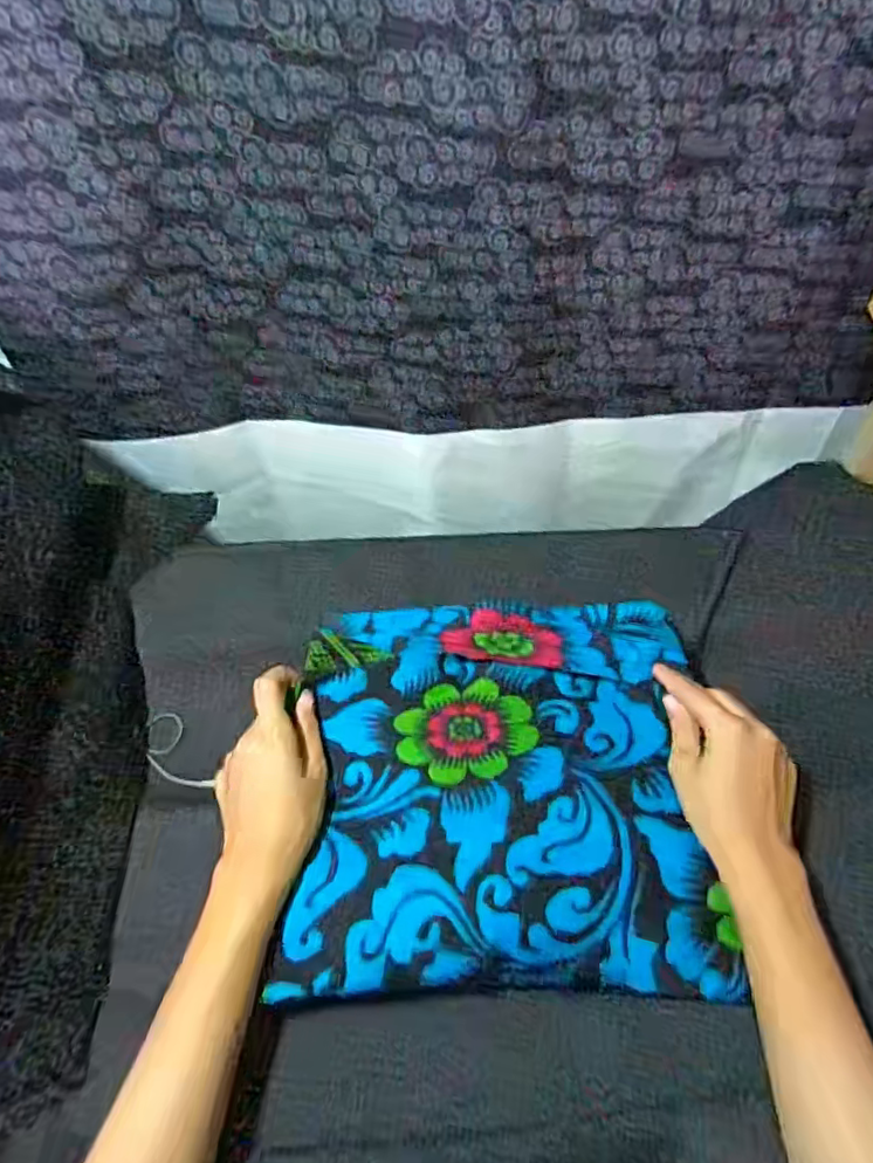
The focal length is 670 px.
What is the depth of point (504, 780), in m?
0.433
